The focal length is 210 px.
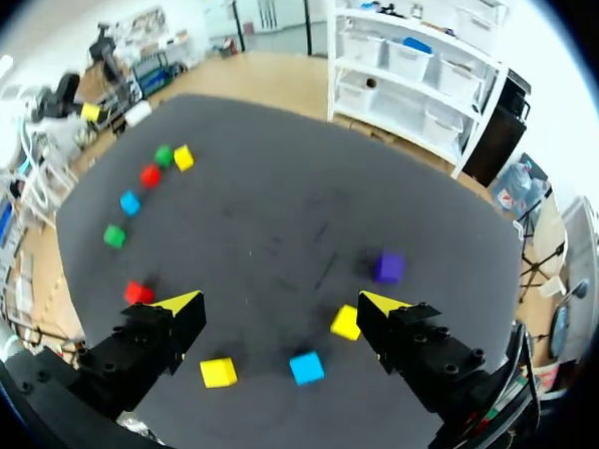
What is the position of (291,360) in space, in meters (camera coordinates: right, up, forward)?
(-0.007, -0.145, 0.193)

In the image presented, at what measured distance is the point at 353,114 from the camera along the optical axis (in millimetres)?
1412

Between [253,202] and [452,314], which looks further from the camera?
[253,202]

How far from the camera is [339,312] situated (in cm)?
22.5

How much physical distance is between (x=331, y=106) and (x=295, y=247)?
1.554 m

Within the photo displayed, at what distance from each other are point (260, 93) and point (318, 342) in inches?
93.41

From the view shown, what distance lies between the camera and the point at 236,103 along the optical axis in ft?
1.673

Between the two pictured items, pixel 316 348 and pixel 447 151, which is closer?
pixel 316 348

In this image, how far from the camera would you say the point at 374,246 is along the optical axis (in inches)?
11.20

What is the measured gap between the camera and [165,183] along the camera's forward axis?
368mm

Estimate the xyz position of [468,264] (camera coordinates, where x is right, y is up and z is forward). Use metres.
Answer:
(0.272, -0.065, 0.257)

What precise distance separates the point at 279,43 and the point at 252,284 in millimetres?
3922

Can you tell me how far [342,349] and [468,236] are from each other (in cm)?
27.8

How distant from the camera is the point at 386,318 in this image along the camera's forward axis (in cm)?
7.7

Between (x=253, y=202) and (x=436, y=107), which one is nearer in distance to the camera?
(x=253, y=202)

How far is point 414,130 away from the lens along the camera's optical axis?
1.267 m

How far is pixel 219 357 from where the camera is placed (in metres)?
0.215
